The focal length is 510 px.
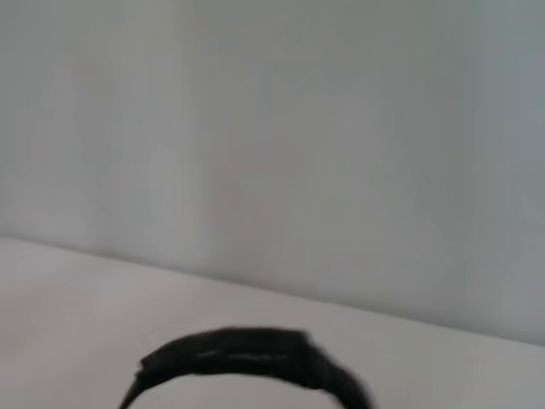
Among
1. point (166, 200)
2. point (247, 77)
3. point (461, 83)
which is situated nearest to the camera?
point (461, 83)

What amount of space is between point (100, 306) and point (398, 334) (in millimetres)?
307

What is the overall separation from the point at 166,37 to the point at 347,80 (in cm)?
18.9

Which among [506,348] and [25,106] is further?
[25,106]

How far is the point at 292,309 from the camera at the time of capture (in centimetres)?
51.2

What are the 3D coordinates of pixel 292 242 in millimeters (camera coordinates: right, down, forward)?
(14, 37, 514)

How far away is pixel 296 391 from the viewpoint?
398 mm

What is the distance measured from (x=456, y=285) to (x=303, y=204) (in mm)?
154

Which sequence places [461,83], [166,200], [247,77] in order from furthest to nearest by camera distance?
[166,200], [247,77], [461,83]

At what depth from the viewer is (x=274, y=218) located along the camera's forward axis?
51.4 centimetres

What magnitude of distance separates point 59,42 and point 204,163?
0.711 ft

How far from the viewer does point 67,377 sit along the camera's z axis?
43.6 cm

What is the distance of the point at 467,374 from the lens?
40.1 cm

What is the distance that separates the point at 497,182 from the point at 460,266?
81mm

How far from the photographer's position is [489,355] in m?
0.421

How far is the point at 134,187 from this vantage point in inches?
23.39

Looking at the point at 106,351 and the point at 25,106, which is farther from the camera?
the point at 25,106

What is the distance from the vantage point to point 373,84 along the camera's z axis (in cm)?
41.8

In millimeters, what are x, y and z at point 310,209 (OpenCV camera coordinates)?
(31, 3, 490)

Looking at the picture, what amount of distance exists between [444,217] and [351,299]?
5.06 inches

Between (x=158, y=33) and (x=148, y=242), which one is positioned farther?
(x=148, y=242)

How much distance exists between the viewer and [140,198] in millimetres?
596

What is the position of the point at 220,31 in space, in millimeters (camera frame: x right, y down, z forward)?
(-52, -157, 467)
